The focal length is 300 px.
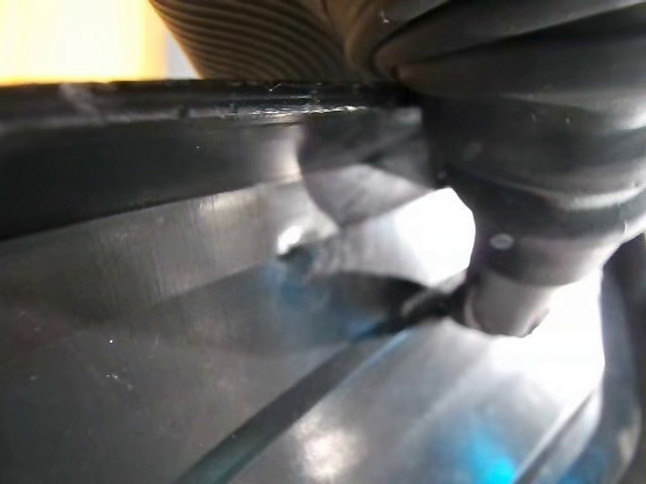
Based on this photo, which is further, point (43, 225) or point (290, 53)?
point (290, 53)

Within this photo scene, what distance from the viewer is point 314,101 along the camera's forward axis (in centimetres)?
5.3

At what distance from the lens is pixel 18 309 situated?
0.132 feet

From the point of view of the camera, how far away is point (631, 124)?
42 mm

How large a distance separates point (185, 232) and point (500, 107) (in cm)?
5.7

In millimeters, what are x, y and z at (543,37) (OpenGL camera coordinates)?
(25, 26, -36)

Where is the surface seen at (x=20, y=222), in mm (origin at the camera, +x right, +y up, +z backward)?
(-39, 4, -37)

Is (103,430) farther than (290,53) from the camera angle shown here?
No

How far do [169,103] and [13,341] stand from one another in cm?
3.9

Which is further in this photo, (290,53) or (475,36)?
(290,53)

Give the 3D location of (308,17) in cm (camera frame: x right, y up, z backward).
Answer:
(-0.6, 6.1, -7.8)

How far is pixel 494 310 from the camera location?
0.082 meters

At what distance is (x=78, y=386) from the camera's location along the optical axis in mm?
45

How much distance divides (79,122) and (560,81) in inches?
2.28

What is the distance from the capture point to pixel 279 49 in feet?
0.297

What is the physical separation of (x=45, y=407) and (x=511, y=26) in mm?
83

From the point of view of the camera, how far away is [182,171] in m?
0.046

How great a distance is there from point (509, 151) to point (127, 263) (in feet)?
0.216

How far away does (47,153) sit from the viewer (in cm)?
3.5

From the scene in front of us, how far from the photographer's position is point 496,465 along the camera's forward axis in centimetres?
10.6

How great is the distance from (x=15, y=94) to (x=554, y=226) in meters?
0.079
